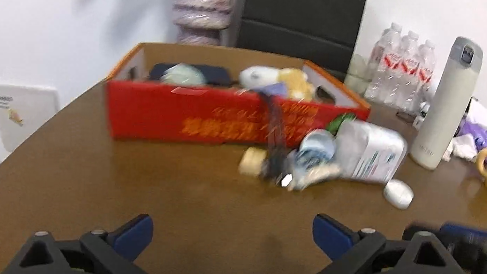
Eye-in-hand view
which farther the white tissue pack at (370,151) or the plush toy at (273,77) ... plush toy
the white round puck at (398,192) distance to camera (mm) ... 267
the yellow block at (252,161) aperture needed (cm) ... 2.2
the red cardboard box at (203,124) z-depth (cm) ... 28.2
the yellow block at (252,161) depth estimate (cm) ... 26.9
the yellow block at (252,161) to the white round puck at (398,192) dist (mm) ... 184
